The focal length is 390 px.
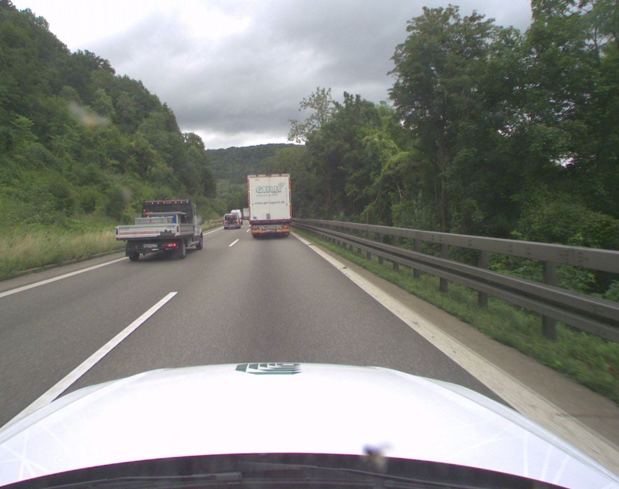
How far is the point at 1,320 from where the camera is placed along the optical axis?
5.68m

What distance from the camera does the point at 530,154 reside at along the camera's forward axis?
13.6 metres

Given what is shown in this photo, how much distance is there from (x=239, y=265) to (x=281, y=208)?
11.1 metres

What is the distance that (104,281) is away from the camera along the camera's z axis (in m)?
9.32

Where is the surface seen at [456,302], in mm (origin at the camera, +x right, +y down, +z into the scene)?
(2371, 917, 6966)

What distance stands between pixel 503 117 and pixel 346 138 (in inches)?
838

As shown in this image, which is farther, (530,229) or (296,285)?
(530,229)

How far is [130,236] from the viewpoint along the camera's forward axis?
11.8 metres

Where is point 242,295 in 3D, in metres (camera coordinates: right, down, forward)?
(-1.34, 0.96, 7.67)

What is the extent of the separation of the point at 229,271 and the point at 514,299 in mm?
7440

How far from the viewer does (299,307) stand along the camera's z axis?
6.57 meters

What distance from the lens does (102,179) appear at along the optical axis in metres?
68.3

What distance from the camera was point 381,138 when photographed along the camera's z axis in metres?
30.5

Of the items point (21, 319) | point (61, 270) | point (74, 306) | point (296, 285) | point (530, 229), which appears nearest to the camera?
point (21, 319)

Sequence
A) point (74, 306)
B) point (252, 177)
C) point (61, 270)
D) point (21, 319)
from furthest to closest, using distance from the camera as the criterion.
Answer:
point (252, 177) → point (61, 270) → point (74, 306) → point (21, 319)

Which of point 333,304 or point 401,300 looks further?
point 401,300

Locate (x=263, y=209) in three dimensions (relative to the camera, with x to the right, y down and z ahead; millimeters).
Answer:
(-2786, -2071, 22831)

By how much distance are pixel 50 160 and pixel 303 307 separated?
68.9m

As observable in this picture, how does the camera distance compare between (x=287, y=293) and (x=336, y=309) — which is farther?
(x=287, y=293)

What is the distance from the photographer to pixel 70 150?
72950mm

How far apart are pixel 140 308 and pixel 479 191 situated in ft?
45.8

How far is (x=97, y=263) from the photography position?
13.3 m

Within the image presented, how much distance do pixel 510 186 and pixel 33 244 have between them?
61.4 feet
